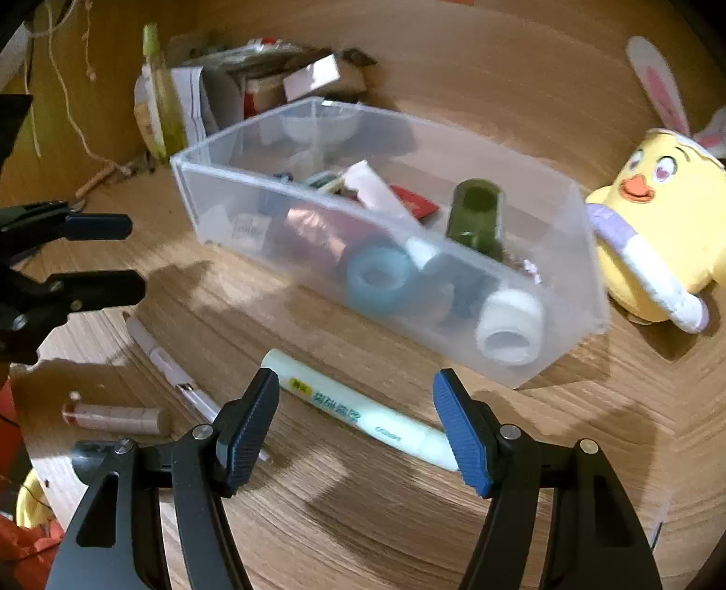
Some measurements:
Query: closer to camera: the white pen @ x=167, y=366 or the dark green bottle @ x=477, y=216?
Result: The white pen.
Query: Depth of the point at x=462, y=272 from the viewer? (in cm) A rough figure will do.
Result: Around 11 cm.
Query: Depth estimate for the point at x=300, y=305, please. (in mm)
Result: Around 176 mm.
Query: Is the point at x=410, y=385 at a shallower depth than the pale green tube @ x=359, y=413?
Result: Nope.
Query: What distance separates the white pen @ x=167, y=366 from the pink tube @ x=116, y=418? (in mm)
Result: Around 45 mm.
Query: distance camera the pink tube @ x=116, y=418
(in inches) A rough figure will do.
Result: Around 4 in.
